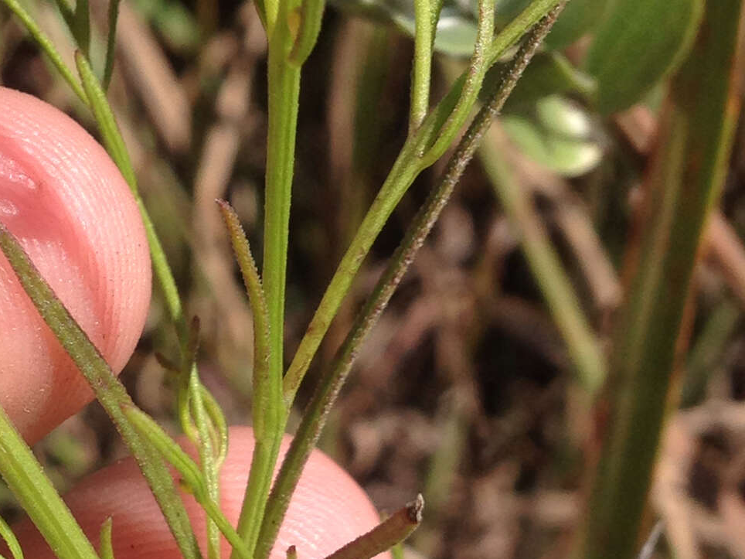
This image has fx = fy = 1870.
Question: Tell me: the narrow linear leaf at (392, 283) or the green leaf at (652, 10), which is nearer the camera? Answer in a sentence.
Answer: The nearer to the camera, of the narrow linear leaf at (392, 283) and the green leaf at (652, 10), is the narrow linear leaf.

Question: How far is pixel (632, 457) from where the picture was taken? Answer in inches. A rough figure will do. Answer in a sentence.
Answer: Pixel (632, 457) lies at roughly 7 inches from the camera.

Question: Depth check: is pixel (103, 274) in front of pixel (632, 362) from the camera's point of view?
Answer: Yes.

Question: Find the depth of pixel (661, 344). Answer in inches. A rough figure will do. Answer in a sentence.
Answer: The depth of pixel (661, 344) is 7 inches.

